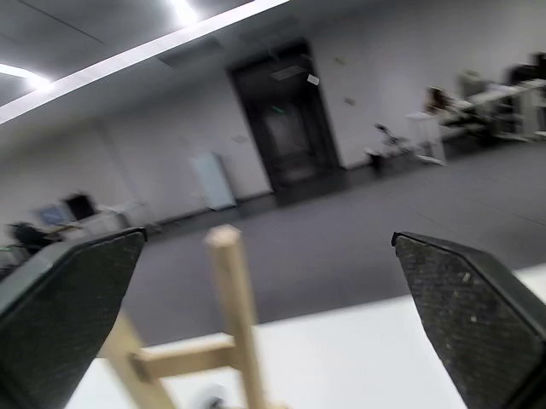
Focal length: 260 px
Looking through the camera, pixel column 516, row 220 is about 66.3 inches away.
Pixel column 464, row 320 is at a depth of 2.6 inches.
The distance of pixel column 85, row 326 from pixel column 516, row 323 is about 4.1 inches.
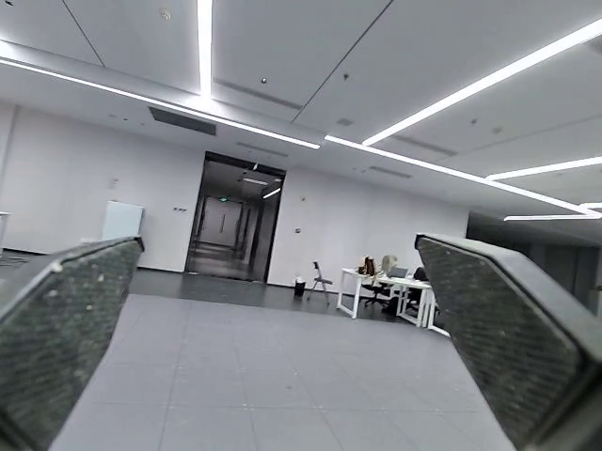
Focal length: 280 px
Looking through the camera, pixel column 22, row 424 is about 2.2 inches away.
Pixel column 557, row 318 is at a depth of 2.2 inches.
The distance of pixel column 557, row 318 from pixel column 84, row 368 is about 4.0 inches.
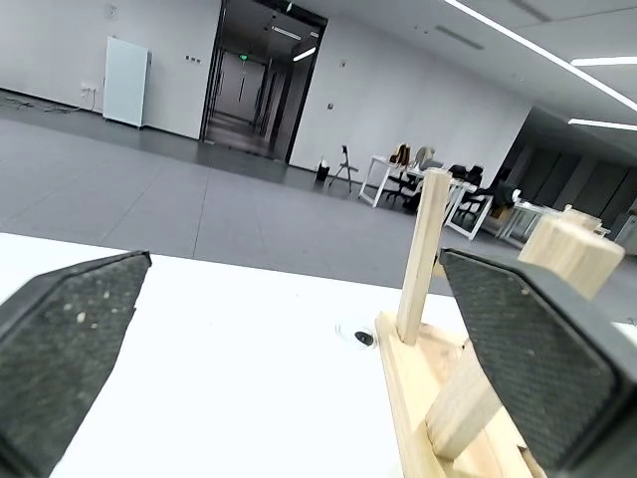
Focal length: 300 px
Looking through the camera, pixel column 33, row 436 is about 2.6 inches away.
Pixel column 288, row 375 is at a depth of 12.0 inches.
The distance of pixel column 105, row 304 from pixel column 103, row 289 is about 0.2 inches.
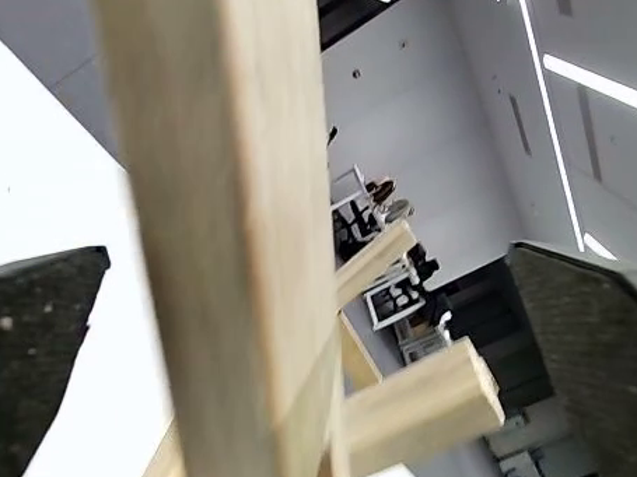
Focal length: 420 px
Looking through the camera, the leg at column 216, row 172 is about 1.8 inches away.
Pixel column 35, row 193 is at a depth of 12.9 inches.
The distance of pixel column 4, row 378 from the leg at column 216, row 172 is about 2.3 inches.
